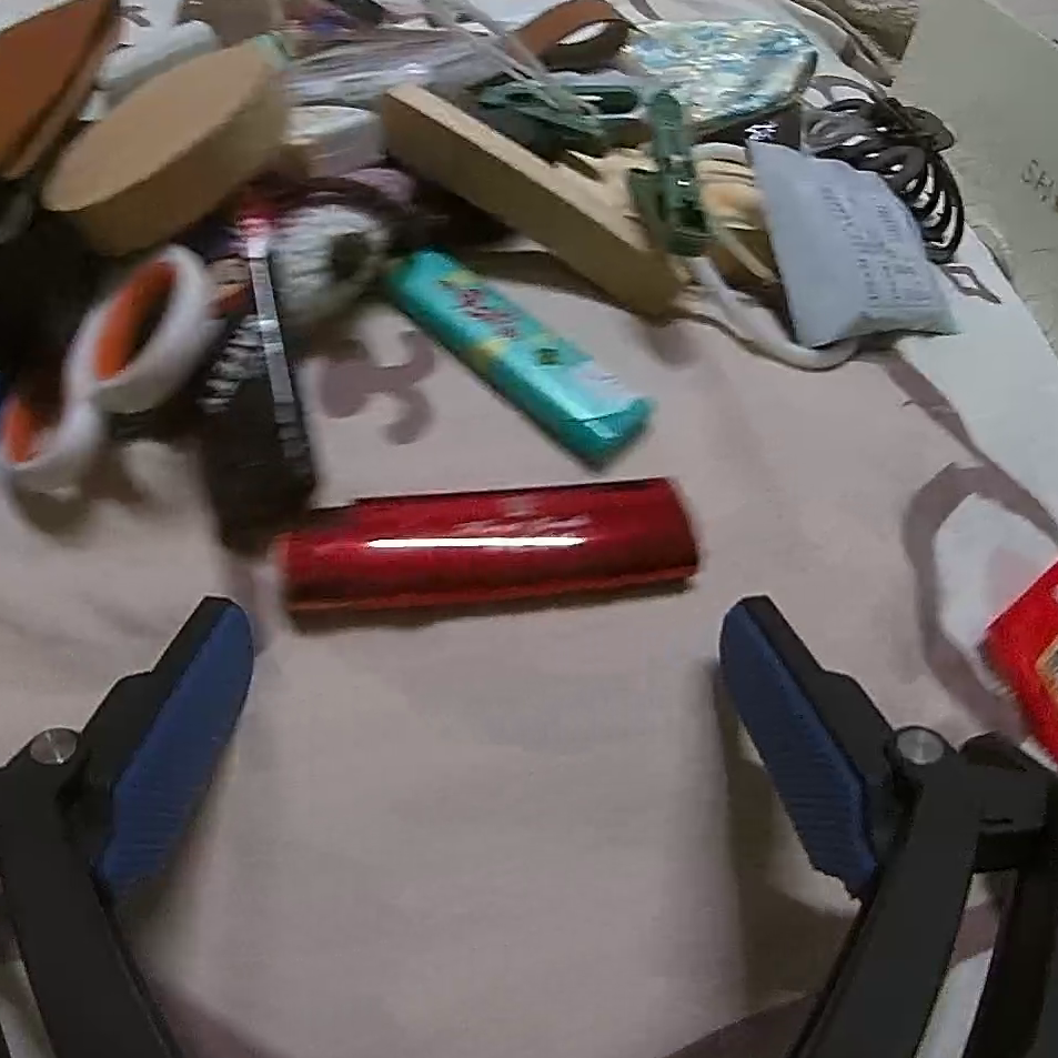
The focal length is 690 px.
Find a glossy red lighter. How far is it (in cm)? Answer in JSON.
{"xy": [410, 552], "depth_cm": 12.2}
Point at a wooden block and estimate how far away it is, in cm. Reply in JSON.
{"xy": [564, 211], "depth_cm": 17.6}
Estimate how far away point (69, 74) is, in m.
0.145
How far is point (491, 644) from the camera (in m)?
0.120
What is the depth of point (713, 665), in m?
0.120
